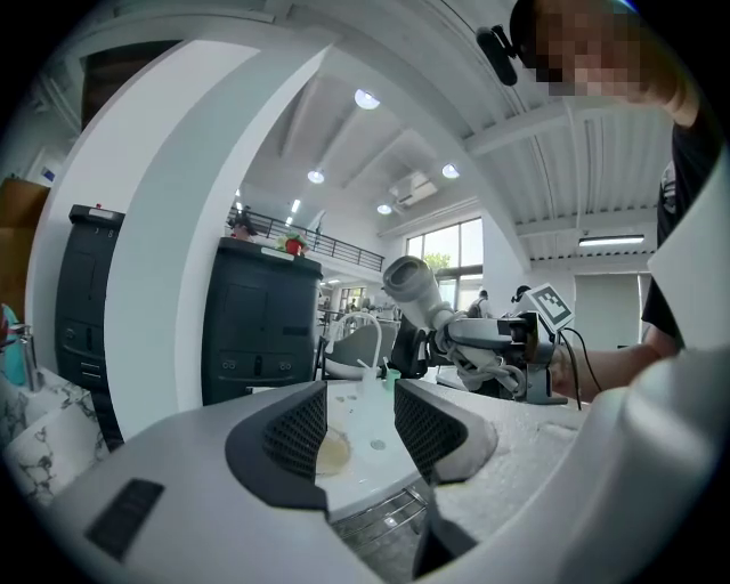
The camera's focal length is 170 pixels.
Input: What is the distance between the camera and the spot at pixel (321, 364)? Roughly is fine.
Output: 1.0 m.
Input: Which one is more distant from the lens: the spot at pixel (487, 268) or the point near (410, 285)?
Output: The spot at pixel (487, 268).
Input: Looking at this photo, what's the depth of the spot at pixel (345, 301)? Roughly is fine.
Output: 6.9 m.
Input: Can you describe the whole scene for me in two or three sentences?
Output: A wide, rounded view shows a gripper's dark textured fingers in the foreground, with a white surface and a pale robotic arm beyond them. A person in a dark top, face blurred out, stands at the right, and tall dark cabinets stand by a white pillar on the left. The room behind is bright, with a high white ceiling, round lamps, a railing and large windows.
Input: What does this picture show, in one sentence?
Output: It is a fisheye view from a gripper with two dark ridged fingers, looking out over a white surface towards a robot arm in a bright, high-ceilinged room, with a person at the right.
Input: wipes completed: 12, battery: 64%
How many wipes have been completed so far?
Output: 12 wipes have been completed.
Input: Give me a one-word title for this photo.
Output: Robotics
